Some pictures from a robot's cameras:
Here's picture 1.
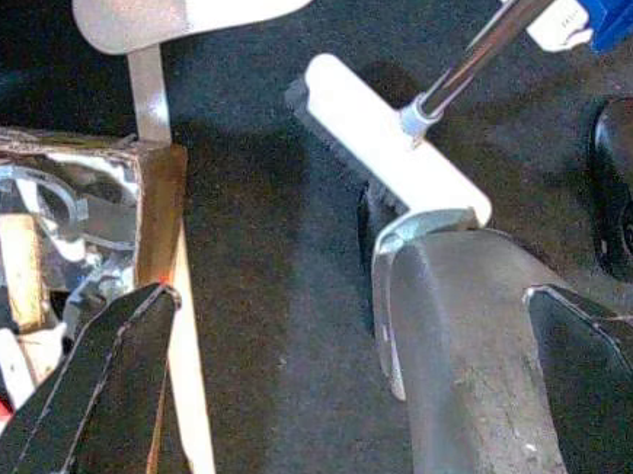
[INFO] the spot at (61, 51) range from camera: 589mm
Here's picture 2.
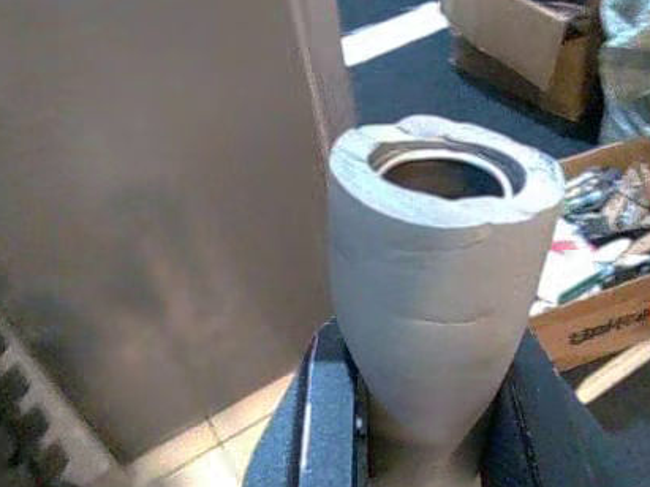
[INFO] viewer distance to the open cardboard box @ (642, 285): 948mm
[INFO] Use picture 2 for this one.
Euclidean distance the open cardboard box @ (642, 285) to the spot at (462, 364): 993mm
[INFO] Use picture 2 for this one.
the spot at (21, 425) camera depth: 718mm
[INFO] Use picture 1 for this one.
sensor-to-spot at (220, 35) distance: 588mm
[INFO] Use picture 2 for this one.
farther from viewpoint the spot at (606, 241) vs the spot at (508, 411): The spot at (606, 241)
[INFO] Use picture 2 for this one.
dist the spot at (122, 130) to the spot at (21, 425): 347mm
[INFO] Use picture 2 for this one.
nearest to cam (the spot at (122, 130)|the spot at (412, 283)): The spot at (412, 283)
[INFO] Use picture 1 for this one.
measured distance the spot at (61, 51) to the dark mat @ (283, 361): 395mm
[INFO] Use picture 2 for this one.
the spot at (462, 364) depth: 73mm
